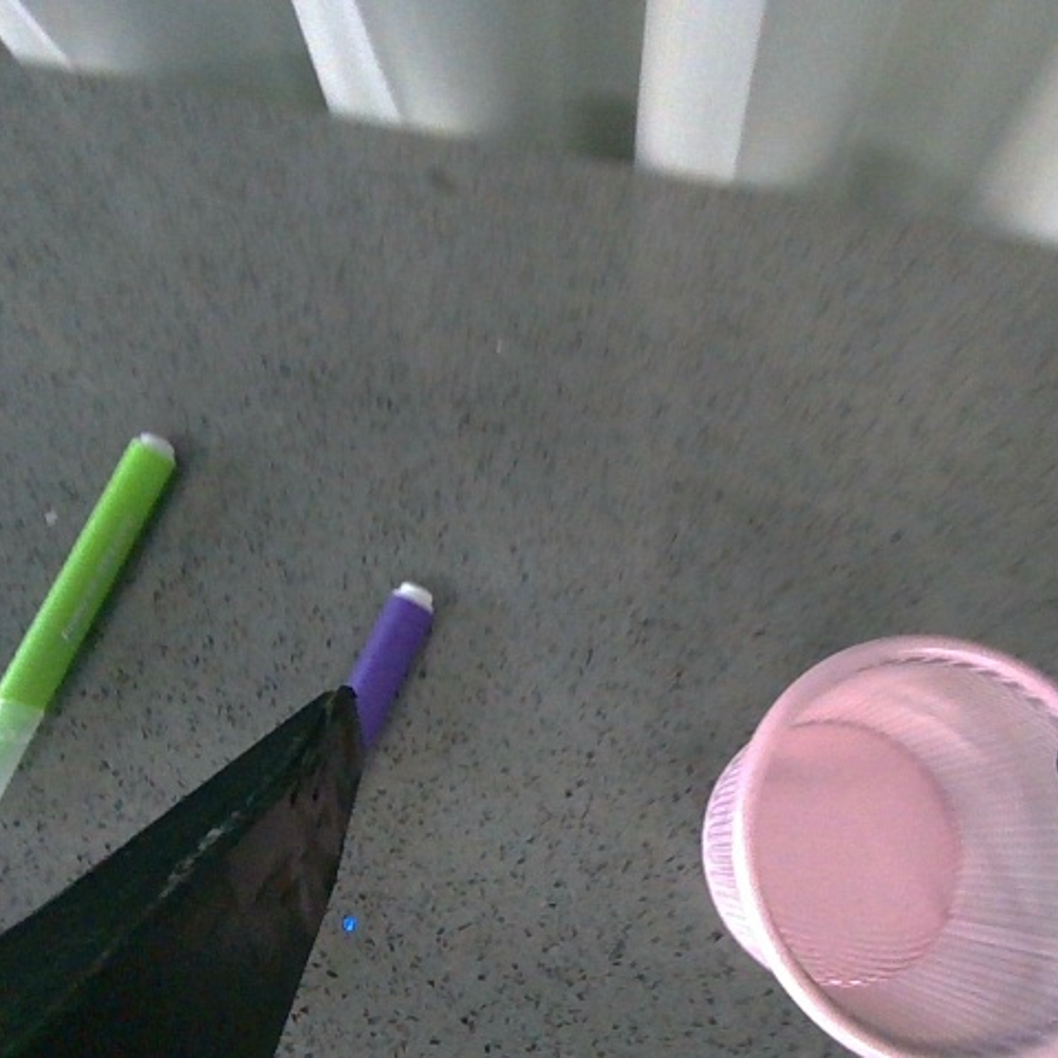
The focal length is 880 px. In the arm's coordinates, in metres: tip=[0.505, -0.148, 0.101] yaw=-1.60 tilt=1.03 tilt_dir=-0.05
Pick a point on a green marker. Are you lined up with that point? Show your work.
Green marker: at (1, 737)
Where the gripper would land if lowered straight down: (615, 916)
Gap right in the picture ≈ -0.193 m
Gap up in the picture ≈ 0.045 m
Picture right, in the arm's axes = (cos(yaw), sin(yaw)) = (cos(-1.60), sin(-1.60)) = (-0.029, -1.000)
Picture up, in the arm's axes = (-sin(yaw), cos(yaw)) = (1.000, -0.029)
Move = gap right × picture right + gap up × picture up = -0.193 × (-0.029, -1.000) + 0.045 × (1.000, -0.029) = (0.051, 0.192) m
New position = tip + move = (0.505, -0.148) + (0.051, 0.192) = (0.556, 0.044) m
Length of the move = √(0.051² + 0.192²) = 0.199 m
Lined up (within 0.02 m)? 0.199 ≥ 0.02, so no
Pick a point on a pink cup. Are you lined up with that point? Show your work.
Pink cup: at (893, 854)
Where the gripper would land if lowered straight down: (615, 916)
Gap right in the picture ≈ 0.087 m
Gap up in the picture ≈ 0.019 m
Picture right, in the arm's axes = (cos(yaw), sin(yaw)) = (cos(-1.60), sin(-1.60)) = (-0.029, -1.000)
Picture up, in the arm's axes = (-sin(yaw), cos(yaw)) = (1.000, -0.029)
Move = gap right × picture right + gap up × picture up = 0.087 × (-0.029, -1.000) + 0.019 × (1.000, -0.029) = (0.016, -0.088) m
New position = tip + move = (0.505, -0.148) + (0.016, -0.088) = (0.521, -0.236) m
Length of the move = √(0.016² + (-0.088)²) = 0.089 m
Lined up (within 0.02 m)? 0.089 ≥ 0.02, so no
